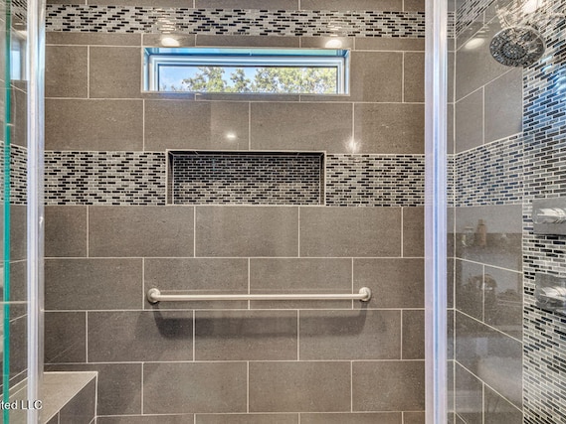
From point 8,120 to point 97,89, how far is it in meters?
0.64

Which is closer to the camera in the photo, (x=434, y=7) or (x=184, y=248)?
(x=434, y=7)

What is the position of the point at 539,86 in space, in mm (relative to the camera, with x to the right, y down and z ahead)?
(735, -360, 943)

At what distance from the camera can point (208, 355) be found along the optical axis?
1346 millimetres

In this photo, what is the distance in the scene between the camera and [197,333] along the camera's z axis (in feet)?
4.40

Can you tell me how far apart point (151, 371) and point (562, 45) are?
1785 millimetres

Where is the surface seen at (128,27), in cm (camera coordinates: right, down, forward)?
(-65, -78, 131)

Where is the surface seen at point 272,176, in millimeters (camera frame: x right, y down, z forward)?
(-50, -158, 1401)

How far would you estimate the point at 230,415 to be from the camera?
1353mm

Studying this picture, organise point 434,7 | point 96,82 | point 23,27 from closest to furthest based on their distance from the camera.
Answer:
point 23,27 → point 434,7 → point 96,82

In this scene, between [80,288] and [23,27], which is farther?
[80,288]

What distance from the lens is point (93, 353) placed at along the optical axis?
1.31 m

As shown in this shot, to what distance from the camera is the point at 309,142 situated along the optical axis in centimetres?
137

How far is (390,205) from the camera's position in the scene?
140cm

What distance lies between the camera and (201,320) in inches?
52.9

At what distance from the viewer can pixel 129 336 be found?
4.33 ft

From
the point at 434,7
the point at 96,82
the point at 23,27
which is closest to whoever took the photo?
the point at 23,27

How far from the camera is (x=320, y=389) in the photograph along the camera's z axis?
1382mm

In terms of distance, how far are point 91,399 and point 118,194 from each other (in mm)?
862

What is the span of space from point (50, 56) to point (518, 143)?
1773 mm

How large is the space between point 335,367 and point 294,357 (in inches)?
7.2

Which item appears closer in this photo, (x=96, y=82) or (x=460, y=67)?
(x=460, y=67)

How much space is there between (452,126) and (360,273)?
2.29ft
